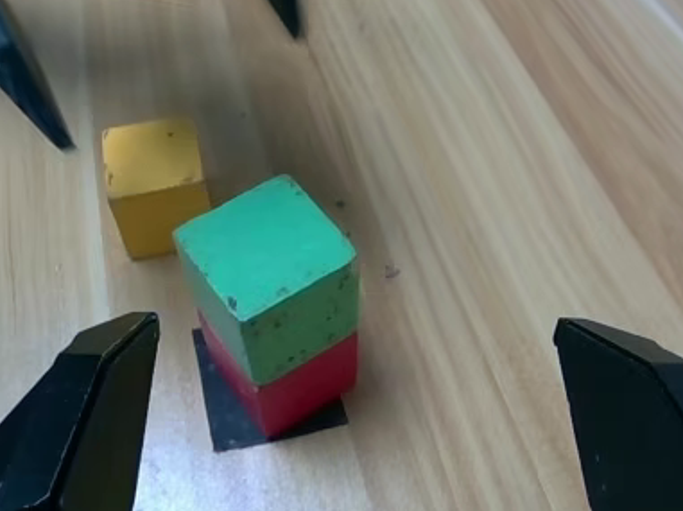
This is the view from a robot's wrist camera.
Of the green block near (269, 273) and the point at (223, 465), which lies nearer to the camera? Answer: the green block near (269, 273)
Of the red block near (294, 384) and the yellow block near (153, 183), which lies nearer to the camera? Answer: the red block
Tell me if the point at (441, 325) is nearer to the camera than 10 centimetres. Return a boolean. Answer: false
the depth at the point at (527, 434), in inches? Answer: 9.7 inches
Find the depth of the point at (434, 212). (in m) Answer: 0.314 metres
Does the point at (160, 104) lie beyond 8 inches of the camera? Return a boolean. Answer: true
